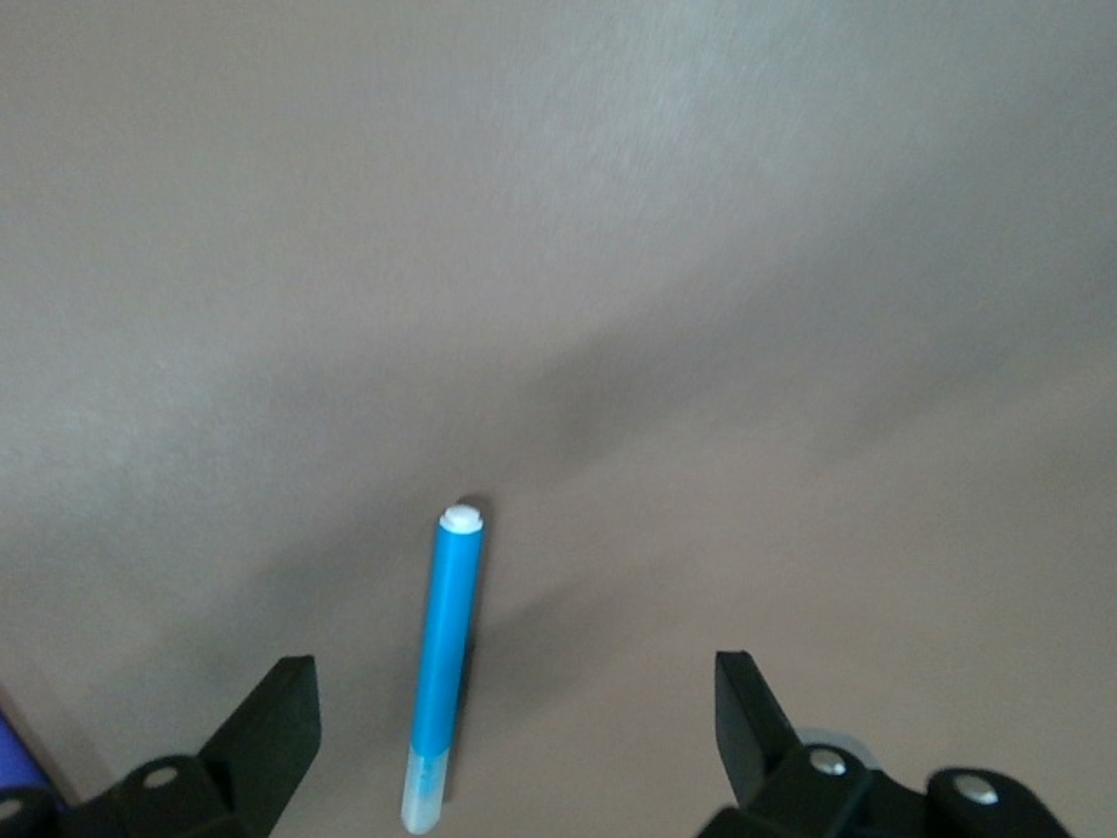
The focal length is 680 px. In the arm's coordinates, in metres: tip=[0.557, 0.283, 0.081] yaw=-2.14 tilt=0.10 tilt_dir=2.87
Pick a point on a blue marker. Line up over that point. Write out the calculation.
Blue marker: at (459, 528)
Where the gripper would land: (523, 532)
Error right in the image ≈ -0.022 m
Error up in the image ≈ 0.008 m
Image right, in the arm's axes = (cos(yaw), sin(yaw)) = (cos(-2.14), sin(-2.14)) = (-0.539, -0.842)
Image up, in the arm's axes = (-sin(yaw), cos(yaw)) = (0.842, -0.539)
Move = error right × image right + error up × image up = -0.022 × (-0.539, -0.842) + 0.008 × (0.842, -0.539) = (0.019, 0.014) m
Goal = tip + move = (0.557, 0.283) + (0.019, 0.014) = (0.576, 0.297) m
Distance to move = √(0.019² + 0.014²) = 0.024 m
Already lined up (within 0.02 m)? 0.024 ≥ 0.02, so no
